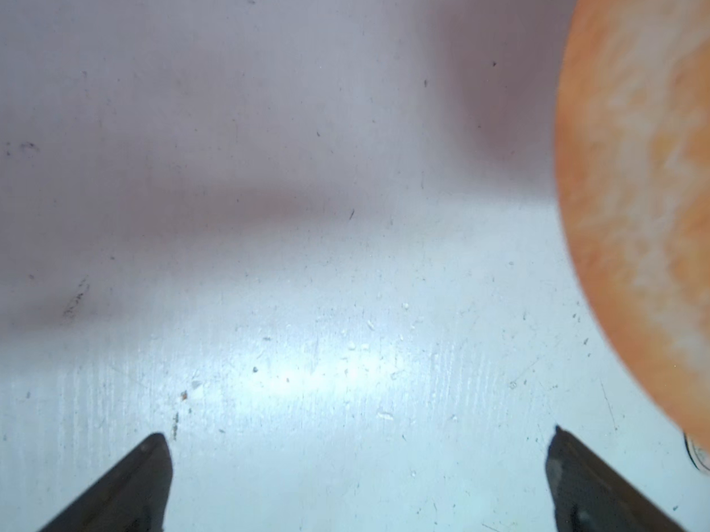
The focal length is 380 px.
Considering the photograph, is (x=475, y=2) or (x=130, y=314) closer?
(x=130, y=314)

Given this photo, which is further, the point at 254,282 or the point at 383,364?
the point at 383,364

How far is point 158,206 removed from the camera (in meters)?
0.12

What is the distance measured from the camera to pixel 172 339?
0.438ft

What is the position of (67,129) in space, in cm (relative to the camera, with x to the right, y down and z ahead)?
(-8.4, -3.7, 10.9)

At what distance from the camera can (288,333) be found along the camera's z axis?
0.15m

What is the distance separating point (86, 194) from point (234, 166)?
0.04 metres

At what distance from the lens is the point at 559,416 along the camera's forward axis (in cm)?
22.6

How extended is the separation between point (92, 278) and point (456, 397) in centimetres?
16.0

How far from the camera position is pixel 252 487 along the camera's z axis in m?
0.16

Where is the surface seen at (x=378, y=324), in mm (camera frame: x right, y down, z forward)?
(10, 23, 164)

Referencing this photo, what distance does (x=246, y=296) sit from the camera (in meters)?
0.14

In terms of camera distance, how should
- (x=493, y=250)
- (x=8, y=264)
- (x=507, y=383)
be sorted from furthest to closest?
(x=507, y=383), (x=493, y=250), (x=8, y=264)

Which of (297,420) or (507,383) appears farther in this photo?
(507,383)

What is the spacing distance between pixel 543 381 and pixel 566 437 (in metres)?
0.14

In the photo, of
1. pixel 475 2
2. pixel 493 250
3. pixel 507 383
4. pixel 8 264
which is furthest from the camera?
pixel 507 383

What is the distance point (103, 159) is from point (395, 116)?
10.1cm

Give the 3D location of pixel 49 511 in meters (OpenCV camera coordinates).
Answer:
(-0.101, 0.076, 0.131)

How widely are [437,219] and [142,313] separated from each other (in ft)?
0.39

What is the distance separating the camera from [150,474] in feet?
0.29

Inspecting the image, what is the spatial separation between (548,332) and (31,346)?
22.1cm

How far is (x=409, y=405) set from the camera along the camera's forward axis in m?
0.18

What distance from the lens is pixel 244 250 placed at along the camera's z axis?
13.6 cm
